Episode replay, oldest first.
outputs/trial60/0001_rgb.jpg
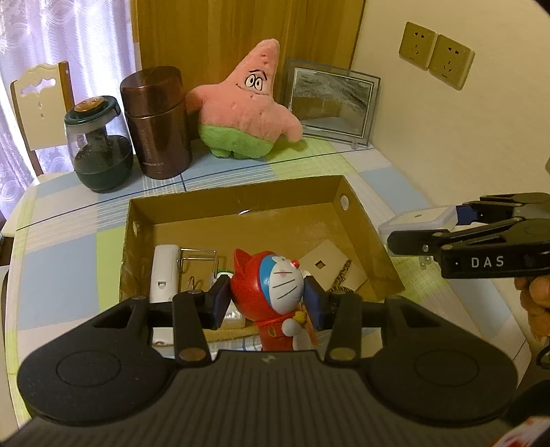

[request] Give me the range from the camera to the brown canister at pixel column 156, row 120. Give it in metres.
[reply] 0.371 m
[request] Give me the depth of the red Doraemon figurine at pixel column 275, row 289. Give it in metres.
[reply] 0.128 m
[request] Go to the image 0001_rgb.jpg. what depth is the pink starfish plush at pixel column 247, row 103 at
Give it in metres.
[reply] 0.412 m
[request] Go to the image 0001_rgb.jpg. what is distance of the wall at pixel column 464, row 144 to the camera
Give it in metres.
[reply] 0.365 m
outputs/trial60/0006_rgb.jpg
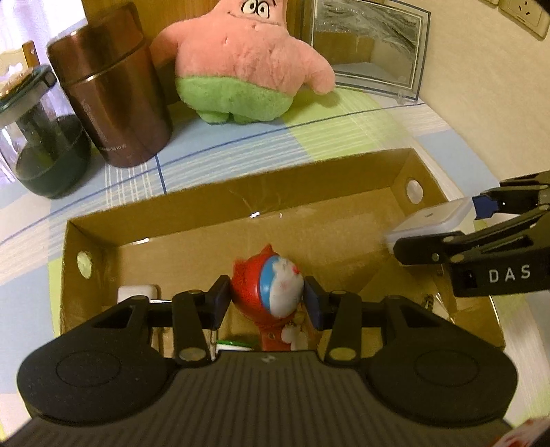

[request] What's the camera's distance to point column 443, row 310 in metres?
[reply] 0.194 m
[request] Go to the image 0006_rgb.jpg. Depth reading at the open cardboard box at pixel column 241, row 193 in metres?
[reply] 0.214 m
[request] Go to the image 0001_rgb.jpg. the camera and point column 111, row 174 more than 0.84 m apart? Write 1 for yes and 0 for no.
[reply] 0
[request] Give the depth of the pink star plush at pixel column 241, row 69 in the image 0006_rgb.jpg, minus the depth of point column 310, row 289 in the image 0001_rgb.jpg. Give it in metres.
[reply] 0.111 m
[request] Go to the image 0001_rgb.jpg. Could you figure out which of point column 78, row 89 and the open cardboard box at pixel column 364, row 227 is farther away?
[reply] point column 78, row 89
